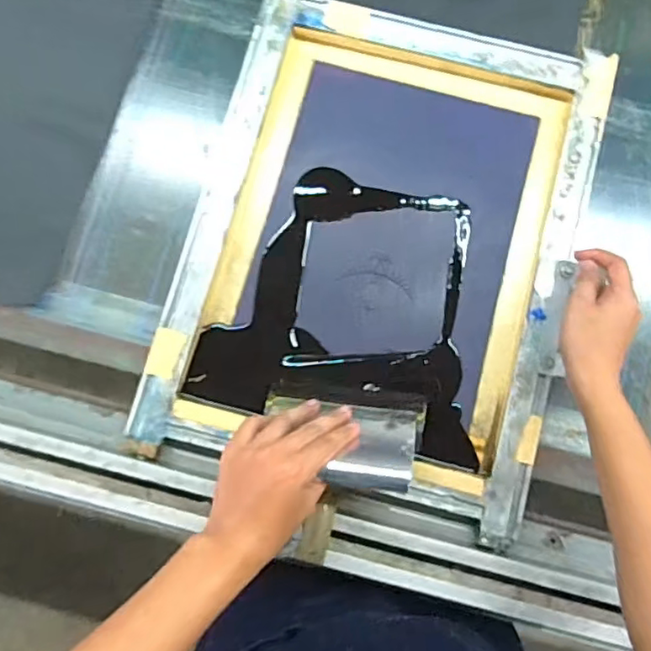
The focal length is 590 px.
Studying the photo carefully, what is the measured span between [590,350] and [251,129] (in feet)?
1.371

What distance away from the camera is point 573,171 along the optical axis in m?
0.598

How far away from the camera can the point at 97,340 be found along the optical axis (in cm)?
65.2

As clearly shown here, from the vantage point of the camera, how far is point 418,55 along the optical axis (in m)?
0.618

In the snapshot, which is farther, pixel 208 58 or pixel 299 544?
pixel 208 58

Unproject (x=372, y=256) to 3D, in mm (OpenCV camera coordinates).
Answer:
(51, -76, 632)

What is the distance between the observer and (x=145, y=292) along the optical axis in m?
0.663

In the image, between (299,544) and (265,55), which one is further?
(265,55)

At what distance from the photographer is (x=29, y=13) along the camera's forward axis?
2.279ft

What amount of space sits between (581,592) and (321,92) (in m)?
0.572

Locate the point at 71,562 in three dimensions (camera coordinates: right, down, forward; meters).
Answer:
(-0.577, 0.539, 1.485)

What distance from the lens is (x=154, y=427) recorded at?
2.026 feet

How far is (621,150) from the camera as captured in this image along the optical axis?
0.626 metres

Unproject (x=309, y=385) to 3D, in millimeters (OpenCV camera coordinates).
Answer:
(-15, 61, 625)

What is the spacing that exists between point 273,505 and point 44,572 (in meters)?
1.258

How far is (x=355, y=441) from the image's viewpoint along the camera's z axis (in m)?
0.535

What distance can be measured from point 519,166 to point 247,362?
1.180ft

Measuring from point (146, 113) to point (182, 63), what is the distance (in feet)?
0.243

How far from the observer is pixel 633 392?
60.0 cm

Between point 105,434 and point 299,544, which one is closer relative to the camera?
point 299,544

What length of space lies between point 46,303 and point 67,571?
1.052 m
